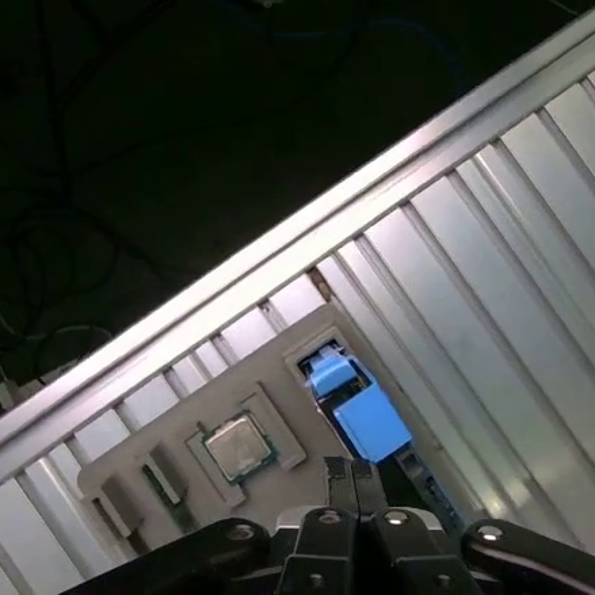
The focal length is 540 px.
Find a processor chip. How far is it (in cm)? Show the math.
Position in the image: (237, 446)
Opposite edges: (216, 463), (260, 434)
Size in the image = √((260 - 216)² + (463 - 434)²) = 53 px
Actual size ≈ 3.4 cm
Distance = focal length × actual size / size in the image = 540 × 3.4 / 53 = 34.6 cm
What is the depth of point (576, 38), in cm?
38.1
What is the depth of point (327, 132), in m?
1.21
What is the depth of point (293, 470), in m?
0.35
